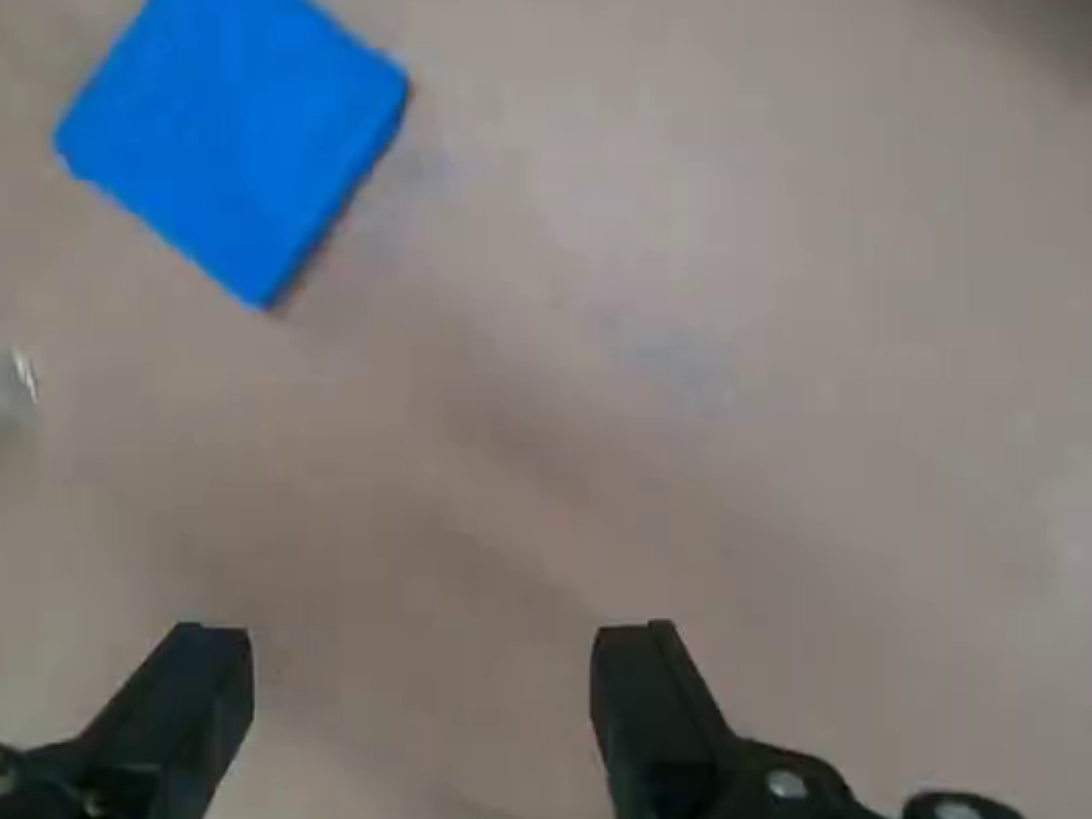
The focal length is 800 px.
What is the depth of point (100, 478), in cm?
59.4
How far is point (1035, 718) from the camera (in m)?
0.532
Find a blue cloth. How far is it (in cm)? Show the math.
Location: (234, 118)
Endpoints: (127, 31), (348, 195)
Apparent size = sqrt((348 - 127)^2 + (195 - 31)^2) = 275 px
True size ≈ 18.0 cm
Depth = focal length * true size / apparent size = 800 * 18.0 / 275 = 52.4 cm
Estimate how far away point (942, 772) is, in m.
0.545
